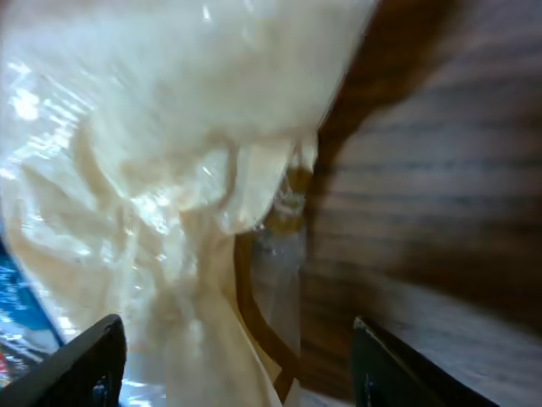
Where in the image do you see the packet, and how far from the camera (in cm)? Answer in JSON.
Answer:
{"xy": [169, 170], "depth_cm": 10.2}

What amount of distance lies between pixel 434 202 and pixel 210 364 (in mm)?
79

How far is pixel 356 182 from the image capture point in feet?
0.385

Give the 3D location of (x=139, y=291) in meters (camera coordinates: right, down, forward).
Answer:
(-0.039, 0.026, 0.105)

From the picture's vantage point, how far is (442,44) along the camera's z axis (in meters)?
0.100

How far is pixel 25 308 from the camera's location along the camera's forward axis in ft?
0.447

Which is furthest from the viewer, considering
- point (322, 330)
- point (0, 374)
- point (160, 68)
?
point (0, 374)

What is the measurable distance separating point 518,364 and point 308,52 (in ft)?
0.327

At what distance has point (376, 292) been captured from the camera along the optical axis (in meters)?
0.120

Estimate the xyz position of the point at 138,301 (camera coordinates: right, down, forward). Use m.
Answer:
(-0.039, 0.029, 0.105)

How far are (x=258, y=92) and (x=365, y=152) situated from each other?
4.0 centimetres

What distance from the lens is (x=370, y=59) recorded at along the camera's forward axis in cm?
10.8

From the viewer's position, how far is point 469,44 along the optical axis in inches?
3.83

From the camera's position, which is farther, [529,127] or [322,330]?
[322,330]

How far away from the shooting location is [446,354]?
0.113 meters

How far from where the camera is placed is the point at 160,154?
101 mm
